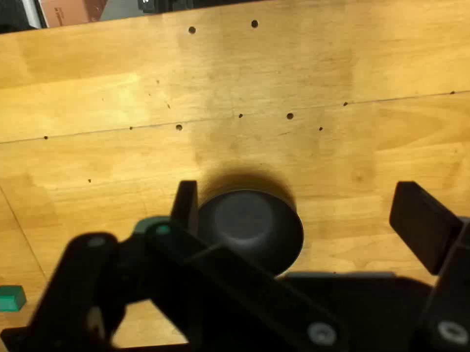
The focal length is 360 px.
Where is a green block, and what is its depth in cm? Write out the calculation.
Location: (9, 297)
Opposite edges: (9, 285), (9, 311)
Apparent size = 311 - 285 = 26 px
Physical size ≈ 4.6 cm
Distance = focal length · physical size / apparent size = 360 · 4.6 / 26 = 63.7 cm
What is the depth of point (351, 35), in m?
0.481
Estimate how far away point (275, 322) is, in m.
0.071
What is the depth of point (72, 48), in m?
0.496
